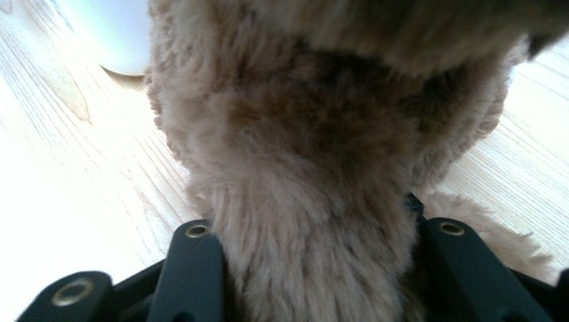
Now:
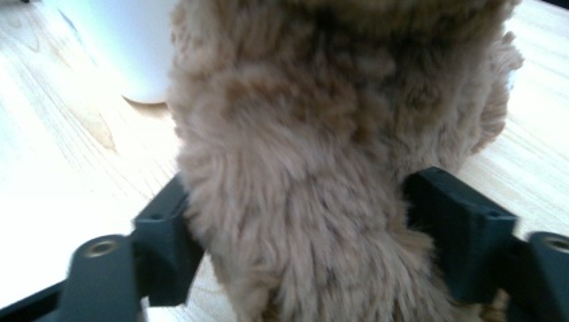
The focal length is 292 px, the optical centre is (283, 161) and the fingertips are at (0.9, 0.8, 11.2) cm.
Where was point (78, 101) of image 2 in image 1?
[52, 69]
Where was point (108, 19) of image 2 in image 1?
out of view
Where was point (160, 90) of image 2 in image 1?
[141, 61]
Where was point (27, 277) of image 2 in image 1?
out of view
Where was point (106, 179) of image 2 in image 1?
[79, 152]
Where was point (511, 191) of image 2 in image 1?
[500, 184]
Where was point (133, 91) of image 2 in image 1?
[113, 62]
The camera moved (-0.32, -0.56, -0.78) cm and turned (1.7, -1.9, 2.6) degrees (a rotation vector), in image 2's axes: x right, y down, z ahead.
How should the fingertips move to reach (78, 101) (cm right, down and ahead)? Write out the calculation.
Same point in image 1: (52, 69)
Lens distortion: small, but the shift is too small to rely on once the turn is undone
Depth by eye ≈ 21.3 cm
Right of the camera ≈ -15.1 cm
Down from the camera ≈ -4.5 cm
From the fingertips = (right, down, depth) − fingertips = (-15.1, -4.5, 21.3) − (0.9, 0.8, 11.2) = (-16.0, -5.3, 10.1) cm
Between the fingers? no
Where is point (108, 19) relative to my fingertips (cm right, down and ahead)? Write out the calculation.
Same point in image 1: out of view, so can't triangulate
Depth by eye ≈ 15.6 cm
Right of the camera ≈ -9.5 cm
Down from the camera ≈ -7.7 cm
From the fingertips = (right, down, depth) − fingertips = (-9.5, -7.7, 15.6) − (0.9, 0.8, 11.2) = (-10.4, -8.5, 4.4) cm
Between the fingers? no
